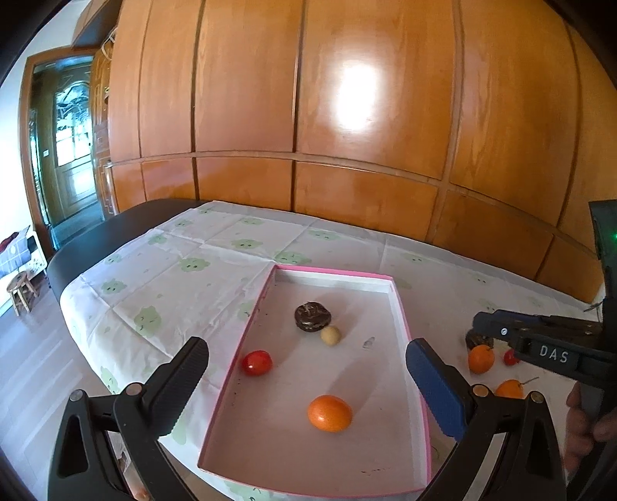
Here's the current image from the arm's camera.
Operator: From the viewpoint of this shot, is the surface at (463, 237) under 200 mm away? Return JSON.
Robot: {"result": false}
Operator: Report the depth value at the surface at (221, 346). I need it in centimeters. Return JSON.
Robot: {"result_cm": 26.3}
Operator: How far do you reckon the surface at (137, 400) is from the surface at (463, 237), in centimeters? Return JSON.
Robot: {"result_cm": 65.6}
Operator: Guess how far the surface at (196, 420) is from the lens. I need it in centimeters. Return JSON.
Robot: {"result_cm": 18.0}
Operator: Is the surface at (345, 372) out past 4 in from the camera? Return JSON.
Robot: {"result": true}
